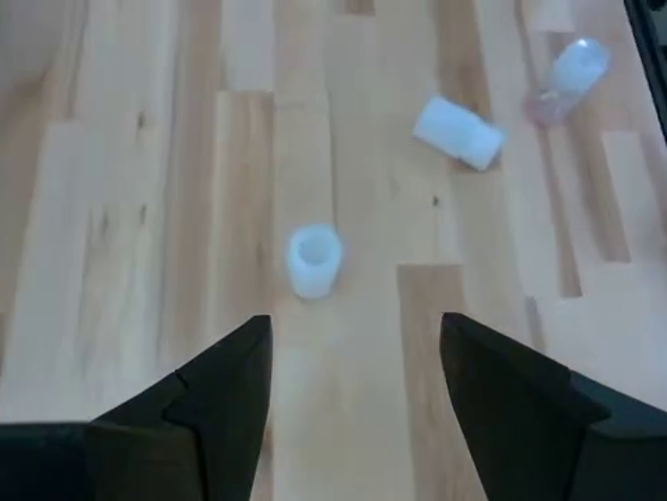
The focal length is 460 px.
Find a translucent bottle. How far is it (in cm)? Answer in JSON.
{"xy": [582, 62], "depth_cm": 31.4}
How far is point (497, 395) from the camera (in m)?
0.08
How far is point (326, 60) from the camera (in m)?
0.38
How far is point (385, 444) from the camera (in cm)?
28.8
